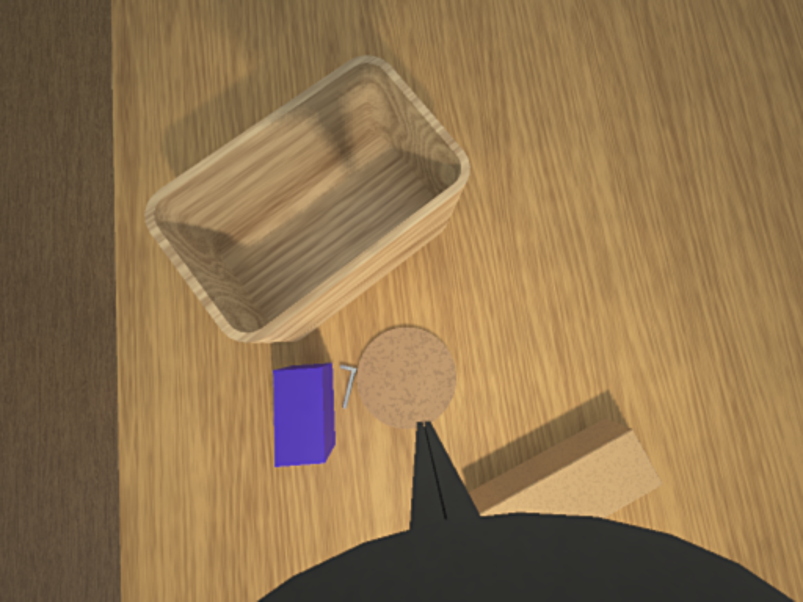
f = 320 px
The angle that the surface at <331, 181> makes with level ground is 0°.
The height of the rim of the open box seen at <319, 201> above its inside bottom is 8.4 cm.
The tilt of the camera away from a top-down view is 7°.
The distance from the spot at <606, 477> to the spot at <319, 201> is 35.1 cm.
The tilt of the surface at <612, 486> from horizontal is 0°.
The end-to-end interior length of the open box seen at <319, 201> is 19.9 cm.
